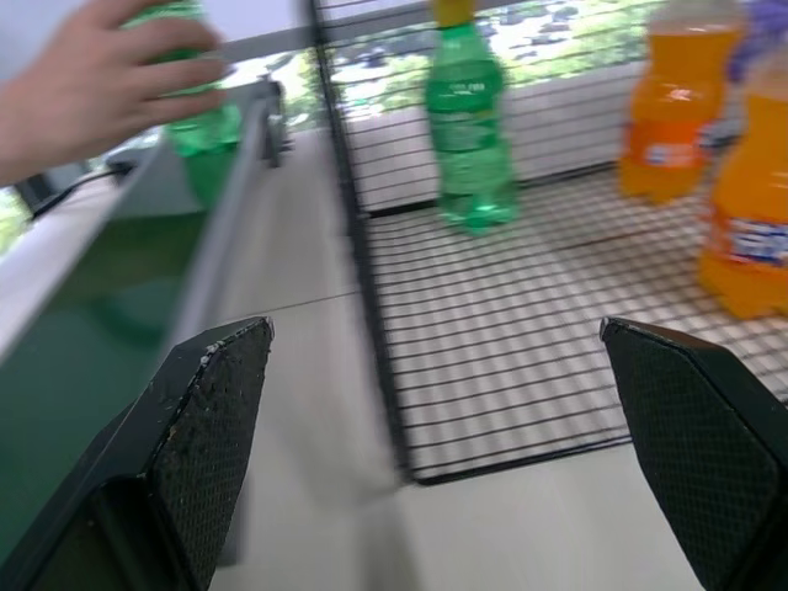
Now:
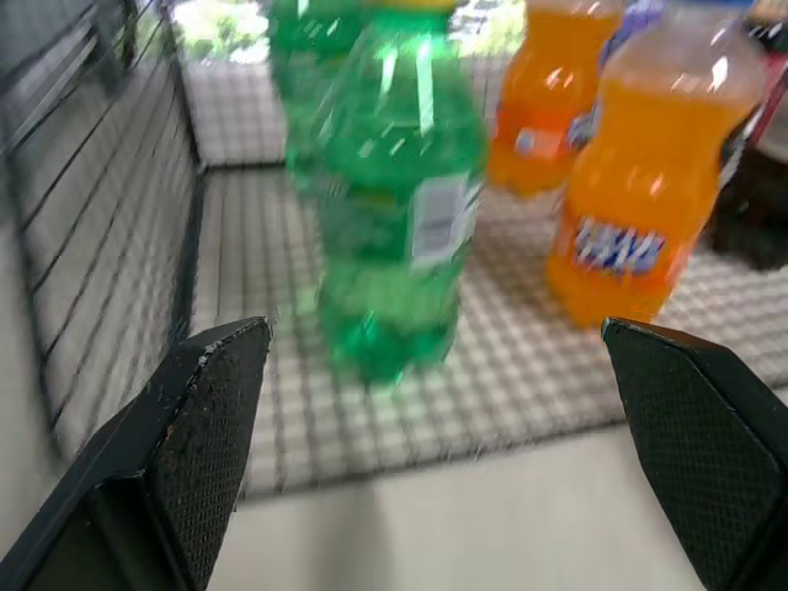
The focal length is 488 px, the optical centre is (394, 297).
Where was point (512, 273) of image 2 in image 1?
[661, 277]
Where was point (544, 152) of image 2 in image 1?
[677, 162]
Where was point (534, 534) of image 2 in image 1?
hidden
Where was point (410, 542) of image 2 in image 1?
[611, 504]
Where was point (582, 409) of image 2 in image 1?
hidden
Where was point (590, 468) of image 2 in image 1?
hidden
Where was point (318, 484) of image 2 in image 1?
[522, 461]
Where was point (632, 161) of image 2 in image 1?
[779, 163]
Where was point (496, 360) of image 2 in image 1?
hidden
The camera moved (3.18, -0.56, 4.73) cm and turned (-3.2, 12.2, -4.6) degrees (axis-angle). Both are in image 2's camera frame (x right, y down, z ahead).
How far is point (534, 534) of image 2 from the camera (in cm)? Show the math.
Same point in image 1: hidden, so can't triangulate
Depth ≈ 16.4 cm
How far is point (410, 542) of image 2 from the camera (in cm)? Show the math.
Same point in image 1: (611, 504)
Lens distortion: small
Corrected for the turn = (611, 504) rotated by (3.2, -12.2, 4.6) degrees = (478, 472)
Parallax in y = 472 − 542 = -70 px
Pixels from centre = 472 − 297 = 175 px
Depth = (focal length × move down − pixels from centre × move ahead) / parallax = (488 × (-0.56) − 175 × 4.73) / (-70) = (-273.28 − 827.75) / (-70) = -1101.03 / (-70) = 15.7 cm
